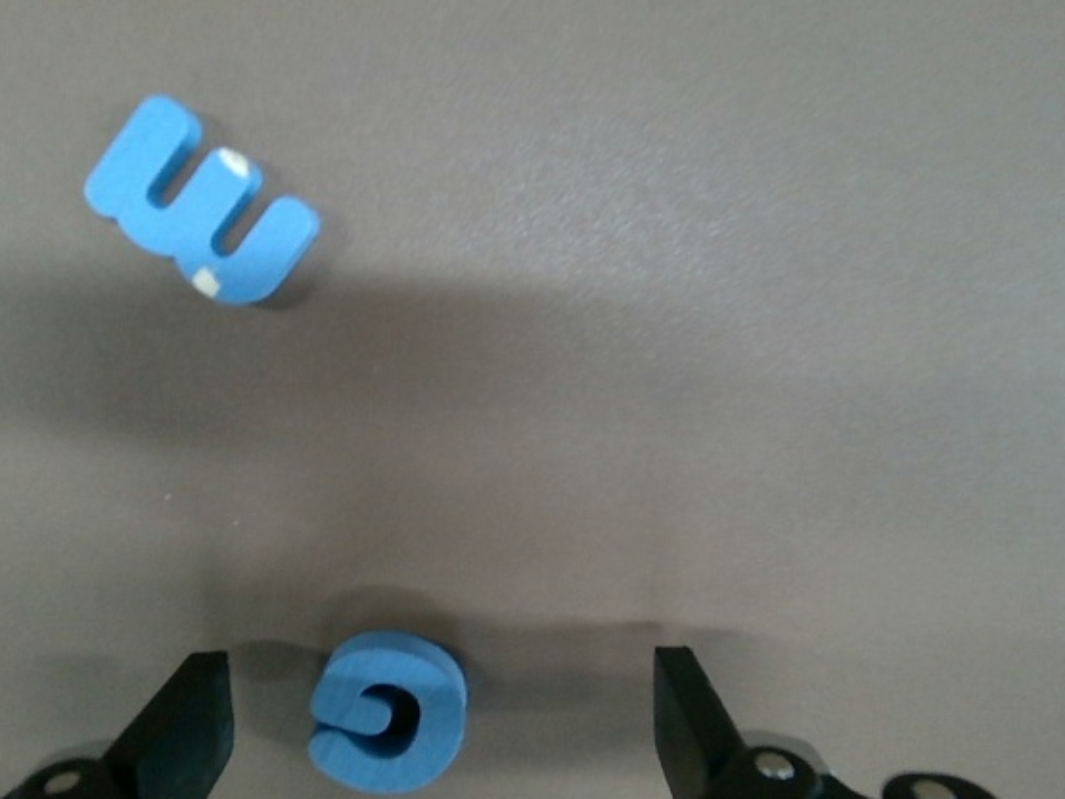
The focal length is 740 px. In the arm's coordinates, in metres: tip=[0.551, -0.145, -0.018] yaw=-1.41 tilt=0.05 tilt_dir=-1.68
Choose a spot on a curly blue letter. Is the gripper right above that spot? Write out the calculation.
Curly blue letter: at (385, 706)
Spot straight below the gripper: (441, 665)
Gap right in the image ≈ -0.011 m
Gap up in the image ≈ 0.000 m
Image right, in the arm's axes = (cos(yaw), sin(yaw)) = (cos(-1.41), sin(-1.41)) = (0.160, -0.987)
Image up, in the arm's axes = (-sin(yaw), cos(yaw)) = (0.987, 0.160)
Move = gap right × image right + gap up × image up = -0.011 × (0.160, -0.987) + 0.000 × (0.987, 0.160) = (-0.002, 0.011) m
Goal = tip + move = (0.551, -0.145) + (-0.002, 0.011) = (0.549, -0.134) m
Length of the move = √((-0.002)² + 0.011²) = 0.011 m
Lined up (within 0.02 m)? 0.011 < 0.02, so yes
